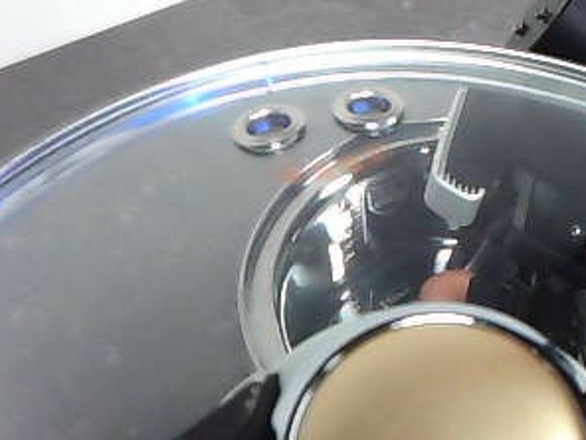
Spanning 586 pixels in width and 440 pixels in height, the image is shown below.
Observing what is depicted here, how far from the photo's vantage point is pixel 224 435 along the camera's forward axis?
11.0 centimetres

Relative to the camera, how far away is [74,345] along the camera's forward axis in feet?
0.60

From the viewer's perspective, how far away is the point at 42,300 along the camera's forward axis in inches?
7.25

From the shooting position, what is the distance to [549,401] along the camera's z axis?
11.0 centimetres

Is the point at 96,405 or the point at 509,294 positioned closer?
the point at 96,405

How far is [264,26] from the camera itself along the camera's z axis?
2.741 feet

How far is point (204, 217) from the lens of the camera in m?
0.19

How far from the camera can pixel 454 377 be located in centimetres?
11.3

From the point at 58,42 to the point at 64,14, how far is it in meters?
0.03

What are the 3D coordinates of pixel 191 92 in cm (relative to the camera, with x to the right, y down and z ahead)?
(-2.1, -2.7, 19.9)

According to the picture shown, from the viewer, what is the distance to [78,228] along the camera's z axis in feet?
0.62

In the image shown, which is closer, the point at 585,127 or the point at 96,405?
the point at 96,405

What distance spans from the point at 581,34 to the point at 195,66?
1.634 ft

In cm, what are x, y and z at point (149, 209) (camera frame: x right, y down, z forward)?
(-2.9, -0.2, 19.3)

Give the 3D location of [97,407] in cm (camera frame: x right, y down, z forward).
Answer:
(-3.6, 3.5, 17.9)

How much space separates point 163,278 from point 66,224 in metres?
0.02

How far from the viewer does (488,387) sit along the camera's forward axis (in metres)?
0.11

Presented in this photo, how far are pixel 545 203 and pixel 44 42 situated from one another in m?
0.69

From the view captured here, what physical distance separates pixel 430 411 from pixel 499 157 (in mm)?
106

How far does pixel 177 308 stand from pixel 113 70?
666 millimetres
